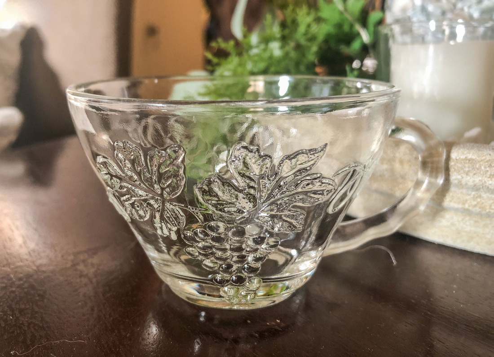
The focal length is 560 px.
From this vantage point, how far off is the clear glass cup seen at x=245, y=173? The camera is 5.2 inches from the clear glass cup seen at x=245, y=173.
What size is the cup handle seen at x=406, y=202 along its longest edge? It comes to about 1.9 inches.
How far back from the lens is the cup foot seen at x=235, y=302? Approximately 5.9 inches.
